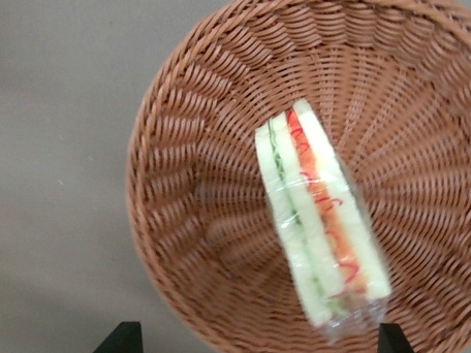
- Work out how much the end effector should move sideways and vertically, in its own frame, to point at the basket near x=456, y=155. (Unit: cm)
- Move the gripper 13.6 cm to the right and 6.3 cm up.
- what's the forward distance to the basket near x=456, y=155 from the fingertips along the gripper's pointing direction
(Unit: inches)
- The basket near x=456, y=155 is 5.9 in ahead.
